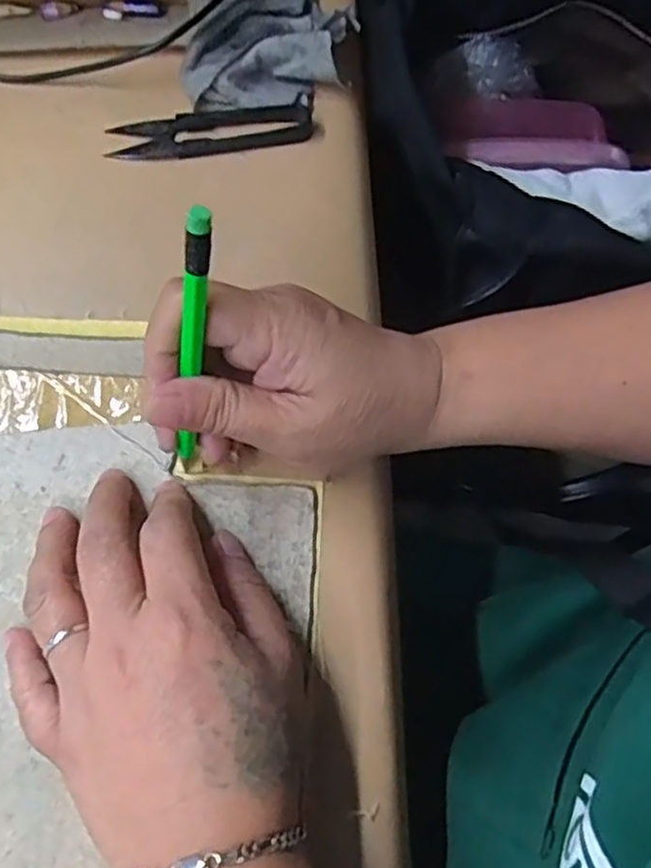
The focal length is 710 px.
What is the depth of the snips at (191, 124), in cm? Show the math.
Edges: (106, 153), (315, 128)
Actual size ≈ 10.2 cm
Size in the image = √((315 − 106)² + (153 − 128)²) = 210 px
Distance = focal length × actual size ÷ size in the image = 710 × 10.2 ÷ 210 = 34.5 cm
